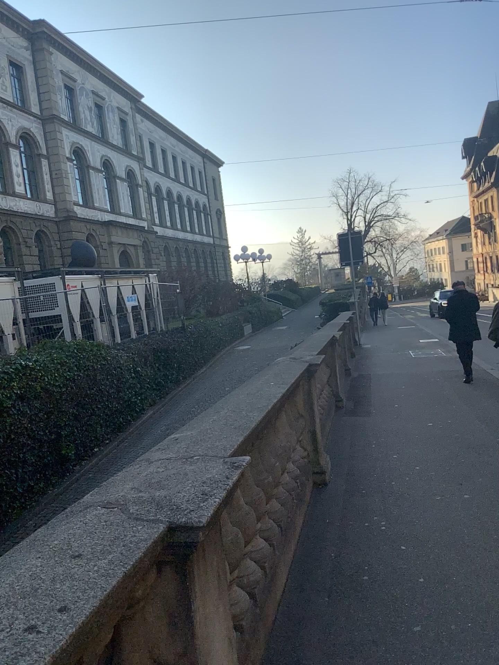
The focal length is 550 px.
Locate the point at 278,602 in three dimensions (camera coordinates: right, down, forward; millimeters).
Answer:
(151, 1405, 2791)

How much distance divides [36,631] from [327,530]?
3042mm

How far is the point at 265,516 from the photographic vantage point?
2.91 meters

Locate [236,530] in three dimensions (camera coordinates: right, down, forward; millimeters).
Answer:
(-44, 754, 2029)

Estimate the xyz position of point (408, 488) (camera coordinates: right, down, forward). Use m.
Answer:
(1.25, 1.28, 4.32)

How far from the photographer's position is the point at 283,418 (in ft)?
12.5

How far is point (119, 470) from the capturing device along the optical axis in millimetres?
1809

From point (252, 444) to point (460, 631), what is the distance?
127 cm

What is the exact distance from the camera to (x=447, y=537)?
11.3 ft

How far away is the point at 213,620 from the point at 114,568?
27.6 inches

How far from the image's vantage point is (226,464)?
1772 mm

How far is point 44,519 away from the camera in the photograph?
4.54 feet

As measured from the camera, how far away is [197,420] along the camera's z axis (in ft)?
7.62

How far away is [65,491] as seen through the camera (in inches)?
66.2

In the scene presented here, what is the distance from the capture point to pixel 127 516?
1.35m
